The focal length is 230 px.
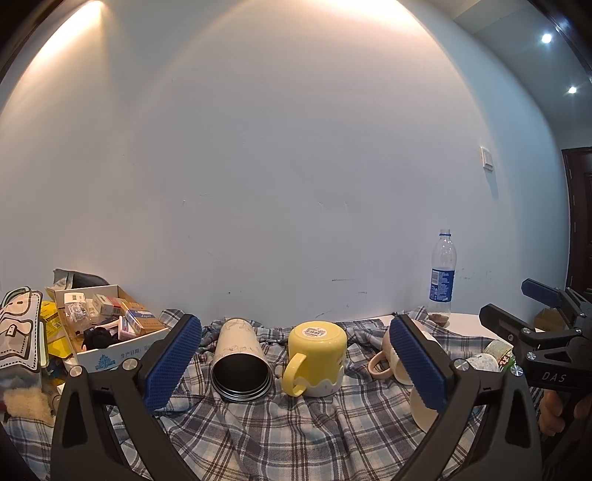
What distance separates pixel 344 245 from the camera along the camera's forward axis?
1.737 ft

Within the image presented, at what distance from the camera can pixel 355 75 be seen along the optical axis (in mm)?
493

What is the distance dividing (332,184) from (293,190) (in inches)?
3.75

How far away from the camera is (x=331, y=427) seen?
0.20 meters

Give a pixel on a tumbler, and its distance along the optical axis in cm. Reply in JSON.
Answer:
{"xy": [241, 361], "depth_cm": 28.1}

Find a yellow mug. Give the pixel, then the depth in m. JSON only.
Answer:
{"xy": [316, 357], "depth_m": 0.267}

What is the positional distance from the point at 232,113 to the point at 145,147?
0.732 ft

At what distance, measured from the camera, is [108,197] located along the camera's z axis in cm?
40.1

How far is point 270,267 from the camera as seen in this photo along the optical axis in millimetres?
499

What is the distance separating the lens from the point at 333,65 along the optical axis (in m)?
0.48

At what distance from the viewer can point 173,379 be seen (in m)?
0.07

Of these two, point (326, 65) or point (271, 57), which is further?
point (326, 65)

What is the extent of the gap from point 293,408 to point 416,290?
502 mm

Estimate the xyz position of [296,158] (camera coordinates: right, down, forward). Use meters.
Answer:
(0.001, -0.207, 0.487)

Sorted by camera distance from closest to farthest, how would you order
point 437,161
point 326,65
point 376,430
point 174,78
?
point 376,430 < point 174,78 < point 326,65 < point 437,161

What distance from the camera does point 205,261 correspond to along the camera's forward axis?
0.47 metres

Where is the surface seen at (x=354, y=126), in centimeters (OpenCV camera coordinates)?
(15.1, -31.3, 50.7)

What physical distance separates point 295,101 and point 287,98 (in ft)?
0.07

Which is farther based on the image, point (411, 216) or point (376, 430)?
point (411, 216)
